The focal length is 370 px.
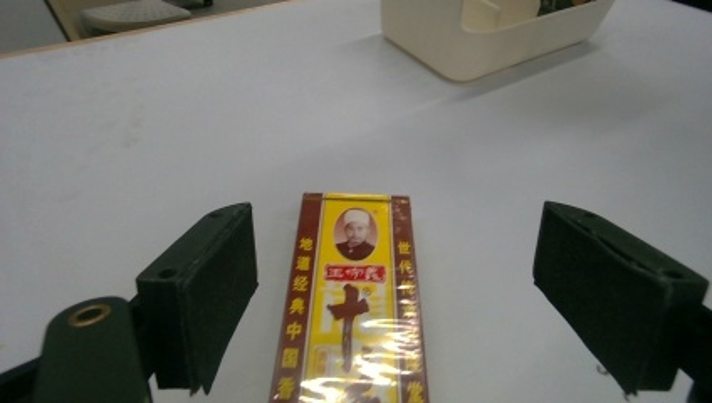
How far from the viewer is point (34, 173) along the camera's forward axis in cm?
23.4

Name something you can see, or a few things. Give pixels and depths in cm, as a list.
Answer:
- box (353, 319): 15.2 cm
- bin (494, 39): 29.2 cm

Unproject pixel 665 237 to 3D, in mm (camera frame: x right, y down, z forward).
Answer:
(185, 21, 216)

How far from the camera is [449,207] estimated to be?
0.23 meters

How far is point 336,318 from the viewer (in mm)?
152

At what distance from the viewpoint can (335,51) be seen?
0.36 metres

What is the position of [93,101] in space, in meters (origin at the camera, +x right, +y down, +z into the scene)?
(-0.211, -0.080, 0.290)

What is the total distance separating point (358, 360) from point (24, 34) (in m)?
1.43

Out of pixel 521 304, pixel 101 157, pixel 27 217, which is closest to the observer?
pixel 521 304

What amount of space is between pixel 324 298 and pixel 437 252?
7.6 cm

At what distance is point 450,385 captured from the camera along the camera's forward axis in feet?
0.52

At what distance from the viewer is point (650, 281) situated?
0.212ft

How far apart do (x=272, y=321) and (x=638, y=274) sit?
0.486 feet

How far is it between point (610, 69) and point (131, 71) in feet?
1.48

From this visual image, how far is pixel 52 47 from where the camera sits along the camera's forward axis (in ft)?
1.16

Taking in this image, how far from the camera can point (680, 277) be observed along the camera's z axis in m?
0.06

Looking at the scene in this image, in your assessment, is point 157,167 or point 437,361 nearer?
point 437,361

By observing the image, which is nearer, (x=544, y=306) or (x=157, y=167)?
(x=544, y=306)
